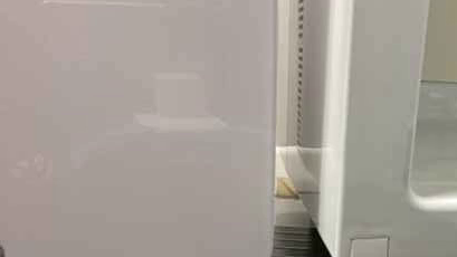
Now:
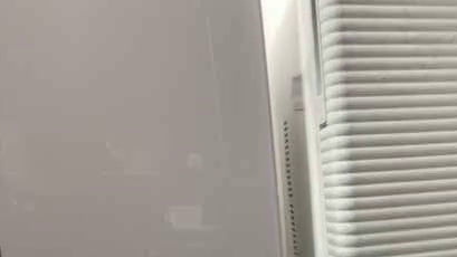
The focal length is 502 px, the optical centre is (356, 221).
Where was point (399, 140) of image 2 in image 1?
out of view
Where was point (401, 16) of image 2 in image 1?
out of view
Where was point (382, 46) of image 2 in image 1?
out of view
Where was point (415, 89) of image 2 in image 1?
out of view
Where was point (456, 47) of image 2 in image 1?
out of view
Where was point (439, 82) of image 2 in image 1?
out of view
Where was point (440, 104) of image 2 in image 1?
out of view
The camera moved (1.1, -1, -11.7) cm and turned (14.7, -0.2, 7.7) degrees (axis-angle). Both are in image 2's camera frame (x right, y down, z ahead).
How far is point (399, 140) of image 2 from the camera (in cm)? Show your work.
Match in image 1: out of view, so can't triangulate
Estimated depth ≈ 34.6 cm
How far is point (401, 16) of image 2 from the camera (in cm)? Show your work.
Match in image 1: out of view, so can't triangulate
Estimated depth ≈ 33.9 cm
